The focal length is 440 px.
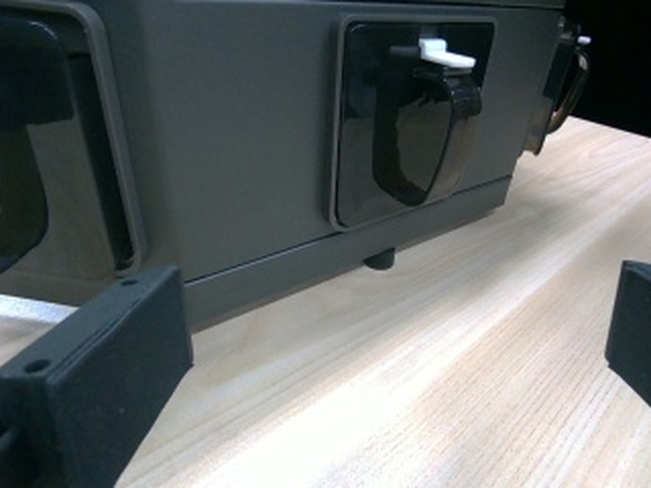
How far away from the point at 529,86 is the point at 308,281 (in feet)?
0.489

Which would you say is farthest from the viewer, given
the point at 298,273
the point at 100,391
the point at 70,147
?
the point at 298,273

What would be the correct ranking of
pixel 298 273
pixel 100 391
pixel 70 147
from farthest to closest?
1. pixel 298 273
2. pixel 70 147
3. pixel 100 391

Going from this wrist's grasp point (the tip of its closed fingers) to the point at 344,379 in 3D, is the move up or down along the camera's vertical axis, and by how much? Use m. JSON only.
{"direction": "down", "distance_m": 0.039}

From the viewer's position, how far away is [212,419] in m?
0.138

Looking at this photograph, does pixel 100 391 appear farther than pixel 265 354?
No

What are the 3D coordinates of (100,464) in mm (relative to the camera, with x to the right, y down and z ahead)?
(-32, 31, 65)

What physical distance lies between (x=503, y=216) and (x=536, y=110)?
64mm

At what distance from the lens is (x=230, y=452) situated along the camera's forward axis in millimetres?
129

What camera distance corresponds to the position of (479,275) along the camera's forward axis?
209mm

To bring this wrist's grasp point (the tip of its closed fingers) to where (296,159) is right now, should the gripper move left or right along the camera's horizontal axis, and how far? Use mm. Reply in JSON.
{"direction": "left", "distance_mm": 29}

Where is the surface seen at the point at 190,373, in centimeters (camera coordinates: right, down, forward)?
(-4.5, 4.4, 15.3)

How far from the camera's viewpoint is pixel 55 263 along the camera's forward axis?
0.480 feet

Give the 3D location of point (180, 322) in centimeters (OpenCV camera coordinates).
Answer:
(-2.8, 1.5, 8.9)

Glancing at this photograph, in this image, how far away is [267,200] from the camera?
0.505 ft

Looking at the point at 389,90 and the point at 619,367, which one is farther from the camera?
the point at 389,90

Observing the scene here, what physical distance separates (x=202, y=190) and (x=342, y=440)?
8.7 cm

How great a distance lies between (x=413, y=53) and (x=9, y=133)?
0.402 feet

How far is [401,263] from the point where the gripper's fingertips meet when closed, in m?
0.104

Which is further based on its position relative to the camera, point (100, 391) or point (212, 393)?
point (212, 393)

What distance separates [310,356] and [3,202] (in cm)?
10.4

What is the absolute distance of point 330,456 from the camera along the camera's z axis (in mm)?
128

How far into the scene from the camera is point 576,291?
0.200 m

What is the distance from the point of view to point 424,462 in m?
0.126

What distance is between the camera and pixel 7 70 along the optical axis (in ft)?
0.370

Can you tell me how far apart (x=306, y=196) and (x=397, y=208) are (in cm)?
5.0

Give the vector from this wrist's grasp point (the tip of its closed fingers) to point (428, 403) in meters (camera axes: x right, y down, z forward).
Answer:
(0.015, 0.046, 0.032)
